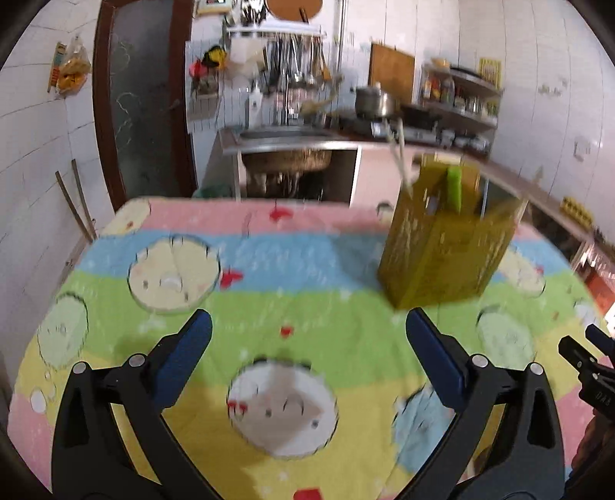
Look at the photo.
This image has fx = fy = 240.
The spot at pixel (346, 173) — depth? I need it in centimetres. About 117.9 cm from the camera.
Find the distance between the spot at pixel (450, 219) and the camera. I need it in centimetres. Close to 19.1 cm.
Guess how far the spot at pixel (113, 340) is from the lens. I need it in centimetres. 17.9 cm or so.
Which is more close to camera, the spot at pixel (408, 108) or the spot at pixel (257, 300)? The spot at pixel (257, 300), I think.
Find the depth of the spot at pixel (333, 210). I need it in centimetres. Close to 42.5 cm.
